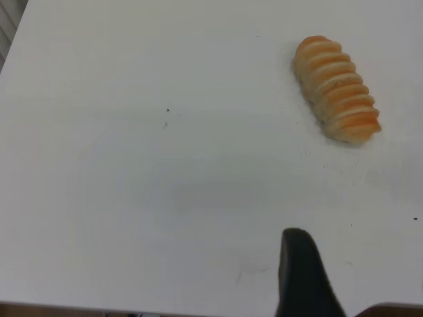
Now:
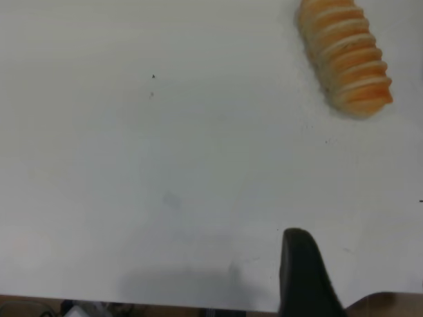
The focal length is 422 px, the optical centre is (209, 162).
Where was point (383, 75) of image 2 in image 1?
[370, 106]
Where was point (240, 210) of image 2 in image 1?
[246, 225]
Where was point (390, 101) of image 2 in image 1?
[379, 129]
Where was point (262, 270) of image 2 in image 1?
[268, 281]
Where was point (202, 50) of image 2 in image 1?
[210, 89]
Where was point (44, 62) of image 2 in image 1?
[71, 97]
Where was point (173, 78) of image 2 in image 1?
[184, 111]
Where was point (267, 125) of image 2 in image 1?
[269, 151]
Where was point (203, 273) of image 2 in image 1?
[211, 284]
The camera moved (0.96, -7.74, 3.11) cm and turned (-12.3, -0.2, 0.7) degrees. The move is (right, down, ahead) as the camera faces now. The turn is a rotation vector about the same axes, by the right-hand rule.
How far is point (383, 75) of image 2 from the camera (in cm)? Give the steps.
In image 1: (370, 106)
Lens distortion: small
With the camera's turn undone = (370, 106) rotated by (12.3, 0.2, -0.7) degrees = (379, 7)
Disparity in y = 7 - 75 = -68 px
Pixels from centre = 7 - 162 = -155 px
Depth = (focal length * move down - pixels from centre * move ahead) / disparity = (422 * (-7.74) - (-155) * 3.11) / (-68) = (-3266.28 - (-482.05)) / (-68) = -2784.23 / (-68) = 40.9 cm
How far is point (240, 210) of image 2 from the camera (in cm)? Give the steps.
In image 1: (246, 225)
Lens distortion: small
With the camera's turn undone = (246, 225) rotated by (12.3, 0.2, -0.7) degrees = (247, 133)
Disparity in y = 133 - 210 = -77 px
Pixels from centre = 133 - 162 = -29 px
Depth = (focal length * move down - pixels from centre * move ahead) / disparity = (422 * (-7.74) - (-29) * 3.11) / (-77) = (-3266.28 - (-90.19)) / (-77) = -3176.09 / (-77) = 41.2 cm
